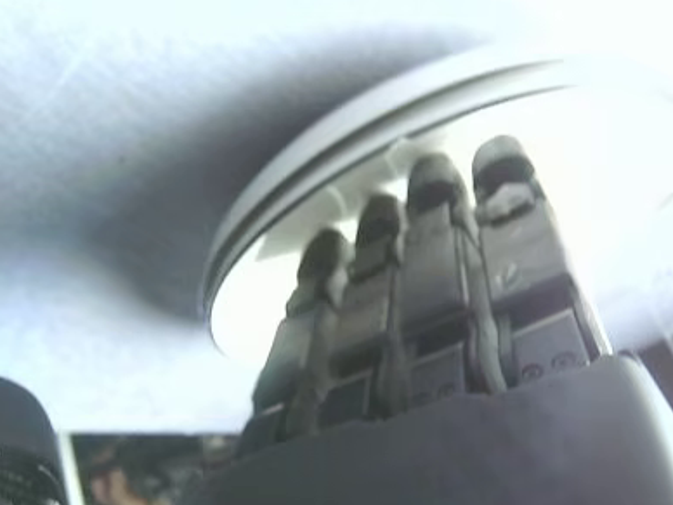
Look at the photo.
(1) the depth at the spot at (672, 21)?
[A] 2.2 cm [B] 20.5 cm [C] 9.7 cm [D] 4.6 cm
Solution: B
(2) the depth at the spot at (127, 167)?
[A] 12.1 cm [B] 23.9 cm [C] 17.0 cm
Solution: C
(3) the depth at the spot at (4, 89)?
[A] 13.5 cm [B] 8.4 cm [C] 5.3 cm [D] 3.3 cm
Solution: A
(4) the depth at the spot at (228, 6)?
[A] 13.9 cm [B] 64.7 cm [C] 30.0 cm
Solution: A
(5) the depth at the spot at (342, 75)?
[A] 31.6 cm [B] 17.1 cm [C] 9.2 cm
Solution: B
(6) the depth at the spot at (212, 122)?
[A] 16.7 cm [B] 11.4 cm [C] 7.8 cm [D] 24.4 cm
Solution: A
